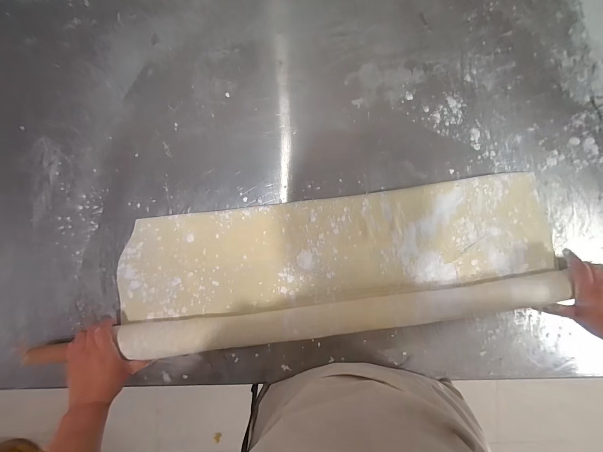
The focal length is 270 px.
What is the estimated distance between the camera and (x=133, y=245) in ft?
1.608

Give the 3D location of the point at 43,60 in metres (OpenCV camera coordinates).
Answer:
(-0.468, -0.300, 0.499)

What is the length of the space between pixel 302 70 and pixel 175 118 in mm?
246

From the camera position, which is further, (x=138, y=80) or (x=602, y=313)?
(x=138, y=80)

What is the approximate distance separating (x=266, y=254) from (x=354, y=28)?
44.0 cm

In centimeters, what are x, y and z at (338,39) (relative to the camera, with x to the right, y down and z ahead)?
(6.7, -34.2, 50.3)

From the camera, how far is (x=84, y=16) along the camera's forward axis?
0.504 m

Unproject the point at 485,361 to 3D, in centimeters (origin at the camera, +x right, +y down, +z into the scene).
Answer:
(33.0, 24.4, 49.3)

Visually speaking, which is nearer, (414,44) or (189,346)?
(189,346)

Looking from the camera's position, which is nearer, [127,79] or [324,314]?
[324,314]

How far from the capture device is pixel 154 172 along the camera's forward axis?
491 millimetres

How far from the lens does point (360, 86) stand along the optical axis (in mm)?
498

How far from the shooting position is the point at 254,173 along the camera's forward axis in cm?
49.7

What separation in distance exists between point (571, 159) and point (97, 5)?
915 millimetres

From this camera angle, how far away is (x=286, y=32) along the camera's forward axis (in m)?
0.501

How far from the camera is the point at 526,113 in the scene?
1.642 feet

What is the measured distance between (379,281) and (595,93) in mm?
532

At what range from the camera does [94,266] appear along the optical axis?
49.2cm

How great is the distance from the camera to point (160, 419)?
4.759 feet

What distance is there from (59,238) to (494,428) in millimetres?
1884

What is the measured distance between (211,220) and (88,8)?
45.4 cm
